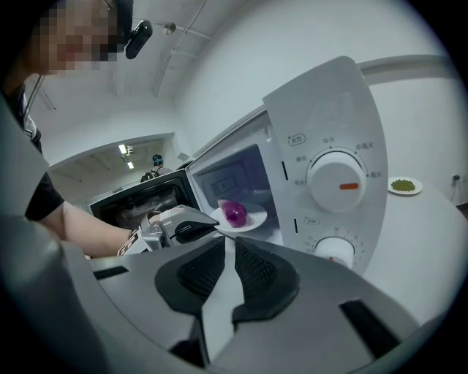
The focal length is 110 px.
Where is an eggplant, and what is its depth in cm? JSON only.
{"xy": [236, 212], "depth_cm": 21.4}
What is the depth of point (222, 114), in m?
1.449
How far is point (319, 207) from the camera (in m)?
0.079
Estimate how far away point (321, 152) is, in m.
0.065
